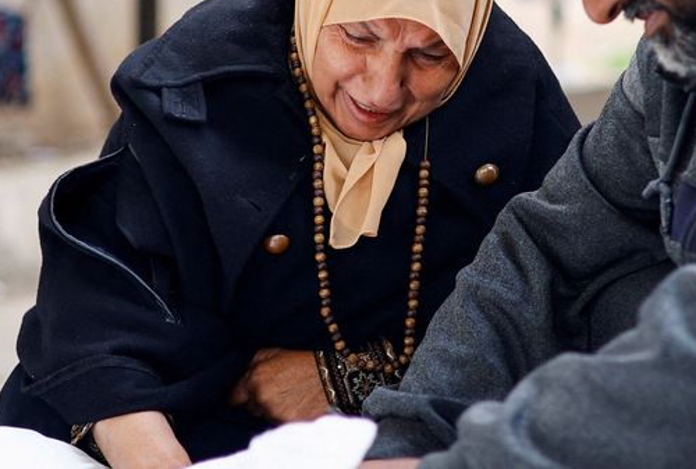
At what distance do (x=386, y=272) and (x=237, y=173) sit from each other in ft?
0.89

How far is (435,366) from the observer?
207 centimetres

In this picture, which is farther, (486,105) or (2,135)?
(2,135)

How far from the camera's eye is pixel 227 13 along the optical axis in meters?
2.37

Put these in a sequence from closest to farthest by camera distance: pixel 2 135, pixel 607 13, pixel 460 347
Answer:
pixel 607 13
pixel 460 347
pixel 2 135

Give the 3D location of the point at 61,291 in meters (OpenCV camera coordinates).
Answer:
(-0.40, 0.08, 2.27)

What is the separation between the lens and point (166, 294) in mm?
2290

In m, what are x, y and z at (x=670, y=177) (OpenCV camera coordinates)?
(0.39, -0.07, 1.92)

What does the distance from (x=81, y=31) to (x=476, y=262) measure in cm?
653

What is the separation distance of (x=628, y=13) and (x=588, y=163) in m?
0.42

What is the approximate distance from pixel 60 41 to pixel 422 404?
681 centimetres

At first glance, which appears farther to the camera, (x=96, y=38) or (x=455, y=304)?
(x=96, y=38)

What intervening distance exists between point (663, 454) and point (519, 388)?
17 cm

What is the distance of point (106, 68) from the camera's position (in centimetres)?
861

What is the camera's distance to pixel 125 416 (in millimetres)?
2179

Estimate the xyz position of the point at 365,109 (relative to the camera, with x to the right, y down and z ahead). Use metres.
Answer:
(0.02, -0.18, 2.28)

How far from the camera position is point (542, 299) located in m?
2.12

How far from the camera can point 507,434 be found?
1493 millimetres

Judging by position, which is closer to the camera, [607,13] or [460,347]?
[607,13]

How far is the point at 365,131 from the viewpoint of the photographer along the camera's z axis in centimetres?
230

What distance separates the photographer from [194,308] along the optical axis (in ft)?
7.55

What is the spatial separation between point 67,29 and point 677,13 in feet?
23.2

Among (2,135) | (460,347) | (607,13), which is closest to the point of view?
(607,13)
